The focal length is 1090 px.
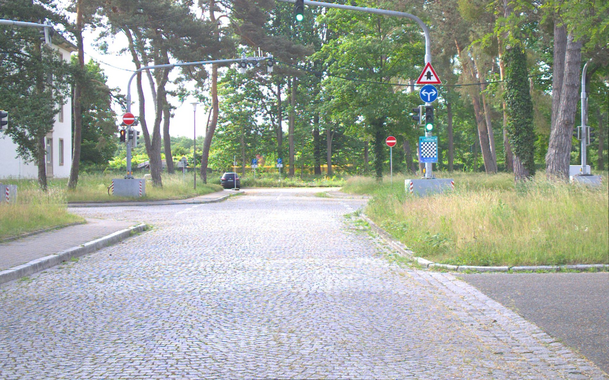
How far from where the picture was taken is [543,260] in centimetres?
1650

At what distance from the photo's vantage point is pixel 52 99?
4831cm

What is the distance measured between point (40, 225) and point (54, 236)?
1.28 m

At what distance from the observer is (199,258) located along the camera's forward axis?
1829cm

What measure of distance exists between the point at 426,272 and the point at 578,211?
4302mm

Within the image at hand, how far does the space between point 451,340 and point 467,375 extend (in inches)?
65.6

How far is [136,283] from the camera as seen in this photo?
14.4 m

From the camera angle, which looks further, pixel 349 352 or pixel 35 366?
pixel 349 352

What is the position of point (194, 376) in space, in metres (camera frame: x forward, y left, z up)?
(7.86, 0.78, -1.37)

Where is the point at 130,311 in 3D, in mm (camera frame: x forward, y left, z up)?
(11481, 1816, -1314)

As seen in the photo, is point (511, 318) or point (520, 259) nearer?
point (511, 318)

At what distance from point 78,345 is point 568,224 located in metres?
10.6

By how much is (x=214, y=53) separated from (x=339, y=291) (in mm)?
46214

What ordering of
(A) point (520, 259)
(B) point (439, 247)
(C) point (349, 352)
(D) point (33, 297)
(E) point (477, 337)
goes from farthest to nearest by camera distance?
(B) point (439, 247)
(A) point (520, 259)
(D) point (33, 297)
(E) point (477, 337)
(C) point (349, 352)

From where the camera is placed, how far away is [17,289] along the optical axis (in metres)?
14.2

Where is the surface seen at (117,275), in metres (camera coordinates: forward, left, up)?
(15.68, 2.67, -1.29)

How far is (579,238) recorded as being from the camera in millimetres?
17528

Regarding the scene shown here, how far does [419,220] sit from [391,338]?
43.3ft

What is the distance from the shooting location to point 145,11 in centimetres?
5571

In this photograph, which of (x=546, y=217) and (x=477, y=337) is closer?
(x=477, y=337)

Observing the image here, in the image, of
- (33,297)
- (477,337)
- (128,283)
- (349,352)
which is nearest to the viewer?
(349,352)

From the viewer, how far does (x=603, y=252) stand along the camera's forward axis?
54.4 ft

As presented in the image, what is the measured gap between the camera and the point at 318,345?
925 cm
